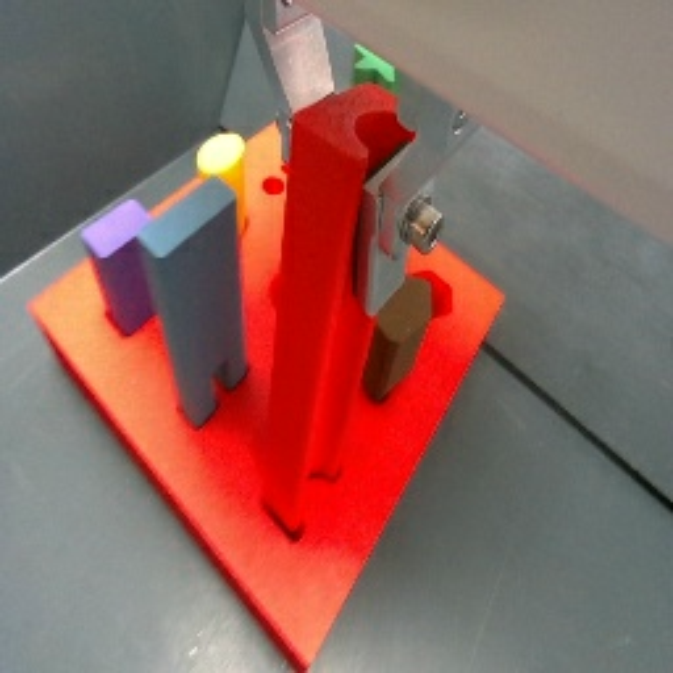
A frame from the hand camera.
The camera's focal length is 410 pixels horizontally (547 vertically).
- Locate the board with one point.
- (187, 450)
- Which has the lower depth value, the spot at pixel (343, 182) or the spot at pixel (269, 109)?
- The spot at pixel (343, 182)
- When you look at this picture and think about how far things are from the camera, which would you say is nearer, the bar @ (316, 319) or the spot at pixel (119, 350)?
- The bar @ (316, 319)
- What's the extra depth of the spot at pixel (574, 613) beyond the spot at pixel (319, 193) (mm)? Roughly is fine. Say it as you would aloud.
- One hundred forty millimetres
